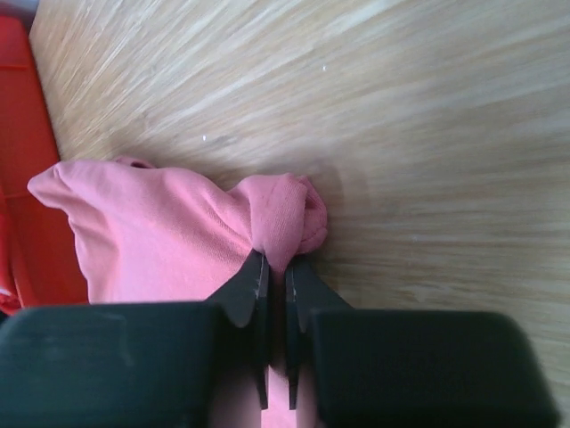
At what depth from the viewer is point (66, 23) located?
12.02 inches

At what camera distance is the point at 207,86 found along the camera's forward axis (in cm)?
17.2

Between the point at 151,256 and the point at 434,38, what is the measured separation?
0.175 meters

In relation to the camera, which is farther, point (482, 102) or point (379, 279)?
point (379, 279)

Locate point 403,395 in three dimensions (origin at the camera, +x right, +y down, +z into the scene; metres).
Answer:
(0.010, 0.016, 0.030)

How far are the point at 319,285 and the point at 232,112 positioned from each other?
98mm

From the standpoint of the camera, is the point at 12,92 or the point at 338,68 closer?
the point at 338,68

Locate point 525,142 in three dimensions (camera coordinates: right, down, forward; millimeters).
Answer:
(57, -17, 83)

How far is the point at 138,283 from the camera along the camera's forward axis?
0.219m

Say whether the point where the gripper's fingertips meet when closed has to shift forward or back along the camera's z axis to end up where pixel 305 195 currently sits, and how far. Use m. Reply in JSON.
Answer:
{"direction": "back", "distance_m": 0.023}

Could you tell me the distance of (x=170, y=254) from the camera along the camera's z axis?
7.30 inches

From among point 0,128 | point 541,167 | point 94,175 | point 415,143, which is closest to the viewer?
point 541,167

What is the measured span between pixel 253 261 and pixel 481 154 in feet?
0.252

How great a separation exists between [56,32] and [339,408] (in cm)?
42.1

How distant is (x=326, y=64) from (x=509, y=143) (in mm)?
63

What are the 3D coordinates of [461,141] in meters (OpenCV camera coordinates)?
(0.047, -0.019, 0.093)

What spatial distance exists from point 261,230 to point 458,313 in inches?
3.70

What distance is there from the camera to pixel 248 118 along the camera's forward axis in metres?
0.155

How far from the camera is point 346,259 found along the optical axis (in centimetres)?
13.2

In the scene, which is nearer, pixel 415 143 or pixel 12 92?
pixel 415 143

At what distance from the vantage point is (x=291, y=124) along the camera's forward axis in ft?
0.448

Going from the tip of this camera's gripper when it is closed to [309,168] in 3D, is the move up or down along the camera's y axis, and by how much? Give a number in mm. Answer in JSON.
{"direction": "up", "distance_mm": 36}

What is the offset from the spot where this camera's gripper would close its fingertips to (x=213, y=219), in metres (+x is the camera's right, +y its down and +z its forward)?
(-0.031, -0.015, 0.011)

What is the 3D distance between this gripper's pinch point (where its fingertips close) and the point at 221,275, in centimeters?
3.2

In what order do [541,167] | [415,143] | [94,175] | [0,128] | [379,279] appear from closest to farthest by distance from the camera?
[541,167]
[415,143]
[379,279]
[94,175]
[0,128]

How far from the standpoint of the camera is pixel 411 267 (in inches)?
4.43

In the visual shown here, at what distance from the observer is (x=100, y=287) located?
252 mm
